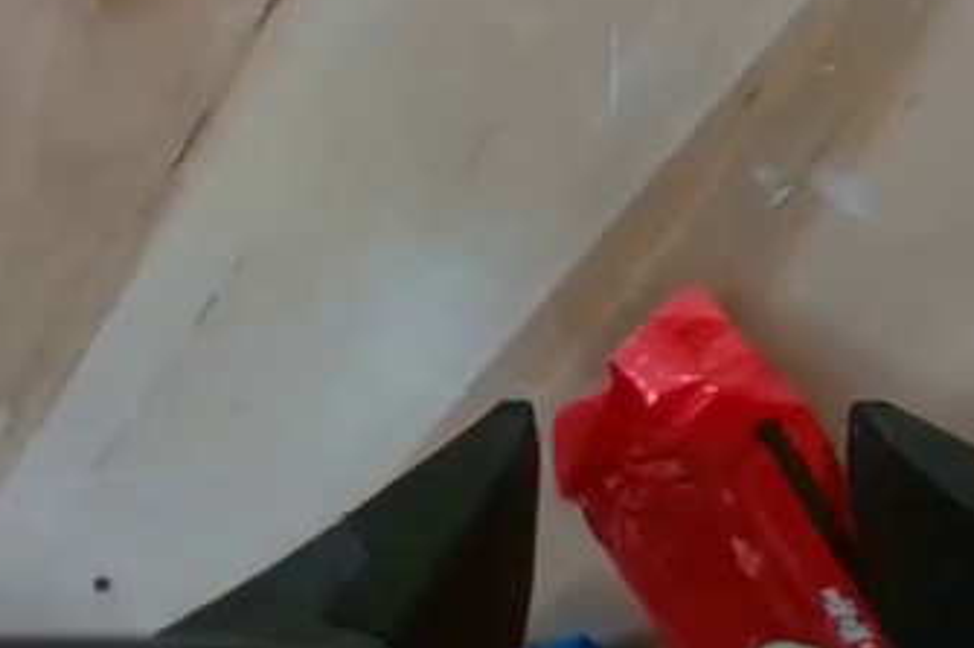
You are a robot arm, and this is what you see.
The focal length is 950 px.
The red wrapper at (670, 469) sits 0.5 centimeters from the gripper's fingertips.
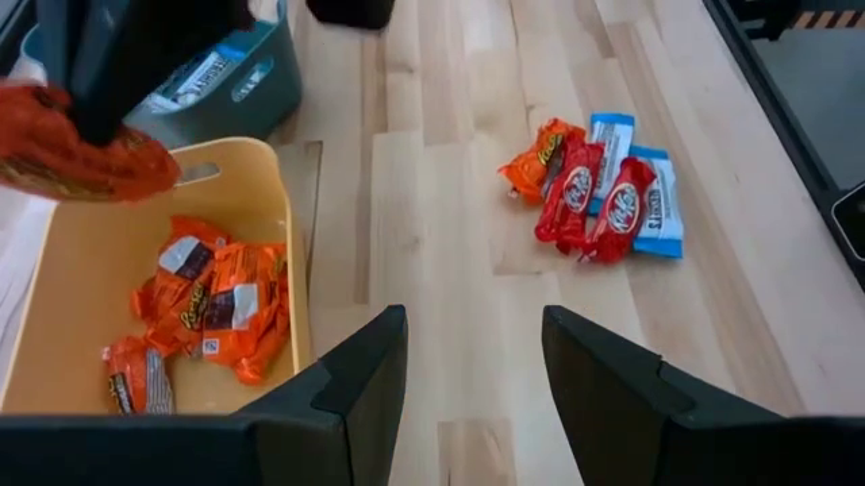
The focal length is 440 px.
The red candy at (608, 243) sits 20.7 centimeters from the gripper's fingertips.
